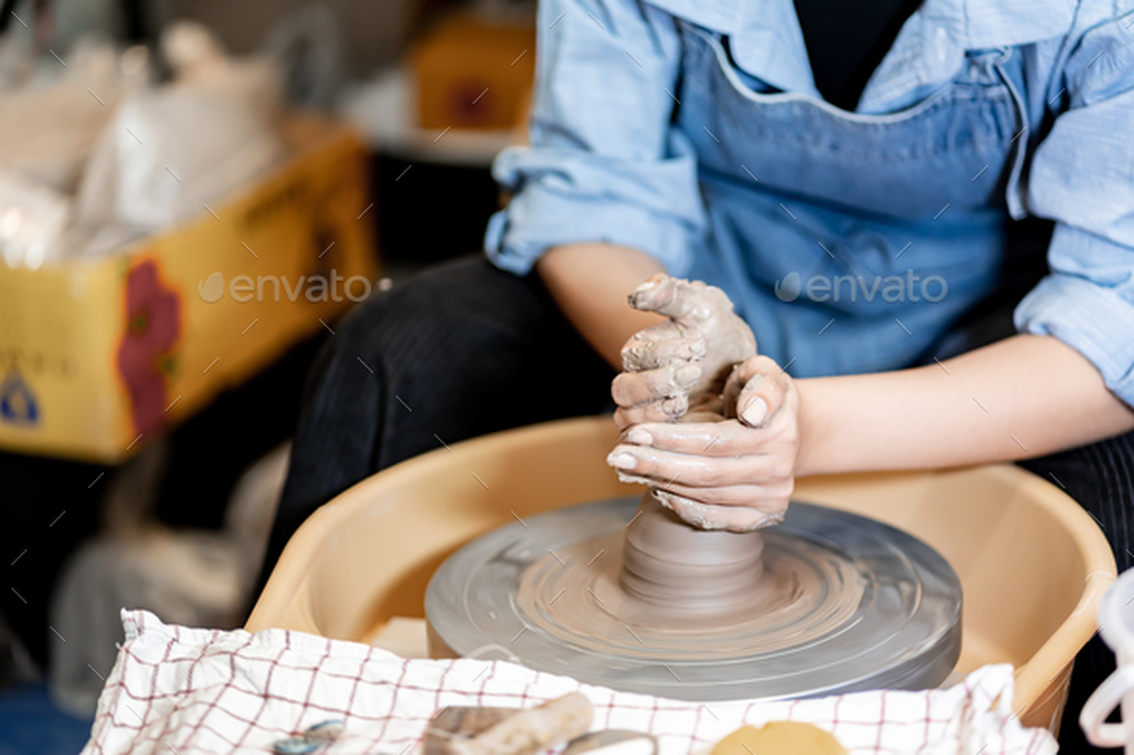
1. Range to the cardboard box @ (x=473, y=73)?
Its depth is about 78.5 inches.
